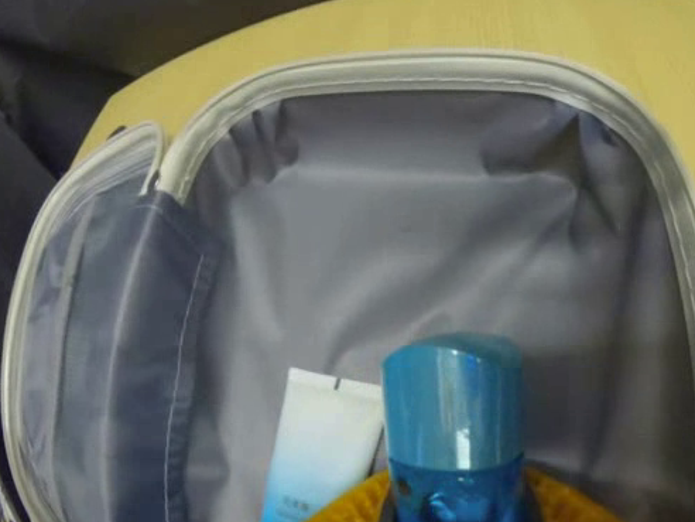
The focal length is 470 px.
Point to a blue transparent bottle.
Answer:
(454,423)

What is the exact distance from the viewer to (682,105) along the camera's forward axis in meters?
0.250

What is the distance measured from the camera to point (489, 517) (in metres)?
0.100

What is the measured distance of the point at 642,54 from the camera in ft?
0.932

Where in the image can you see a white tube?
[318,446]

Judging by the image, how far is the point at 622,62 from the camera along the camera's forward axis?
0.937ft

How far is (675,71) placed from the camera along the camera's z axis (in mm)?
266

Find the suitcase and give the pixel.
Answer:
(427, 225)

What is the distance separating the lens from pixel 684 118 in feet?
0.805
